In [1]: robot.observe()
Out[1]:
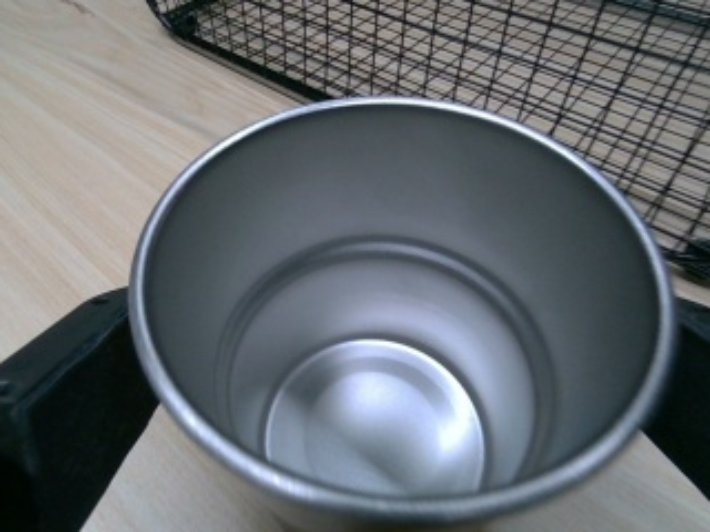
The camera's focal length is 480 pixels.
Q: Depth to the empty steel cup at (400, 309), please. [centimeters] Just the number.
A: 12.8
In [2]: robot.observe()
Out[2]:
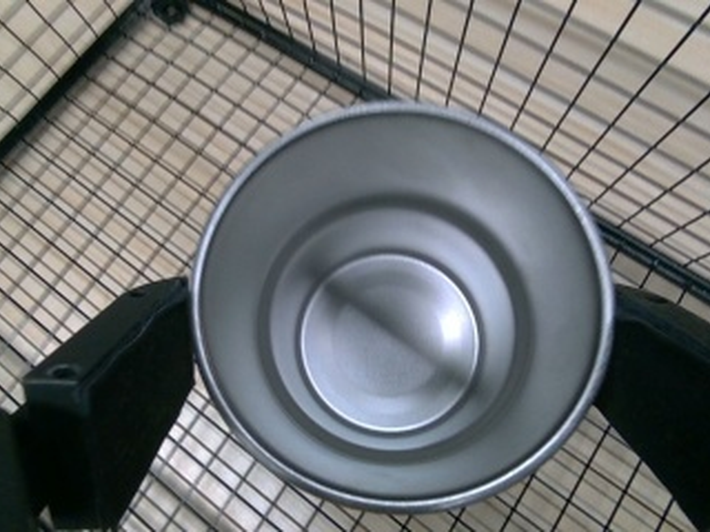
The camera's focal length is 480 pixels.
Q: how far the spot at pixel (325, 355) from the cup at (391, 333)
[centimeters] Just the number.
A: 1.5
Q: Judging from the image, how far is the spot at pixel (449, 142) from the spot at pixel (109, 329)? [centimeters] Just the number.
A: 6.6
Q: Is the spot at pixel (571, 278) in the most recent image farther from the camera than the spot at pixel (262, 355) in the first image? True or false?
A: false
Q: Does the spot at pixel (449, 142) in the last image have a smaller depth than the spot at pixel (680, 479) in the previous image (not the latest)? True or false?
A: true
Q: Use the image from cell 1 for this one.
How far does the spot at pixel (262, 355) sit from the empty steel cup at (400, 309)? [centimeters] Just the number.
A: 3.9
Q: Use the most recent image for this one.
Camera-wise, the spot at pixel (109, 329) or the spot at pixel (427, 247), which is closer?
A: spot at pixel (109, 329)
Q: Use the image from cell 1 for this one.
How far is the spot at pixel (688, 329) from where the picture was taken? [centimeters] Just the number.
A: 7.2
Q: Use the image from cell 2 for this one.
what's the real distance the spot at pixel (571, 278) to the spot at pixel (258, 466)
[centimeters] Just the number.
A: 12.8
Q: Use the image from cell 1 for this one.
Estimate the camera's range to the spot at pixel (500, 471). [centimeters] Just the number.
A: 10.9
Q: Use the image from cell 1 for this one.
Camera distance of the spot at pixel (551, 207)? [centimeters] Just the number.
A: 9.4
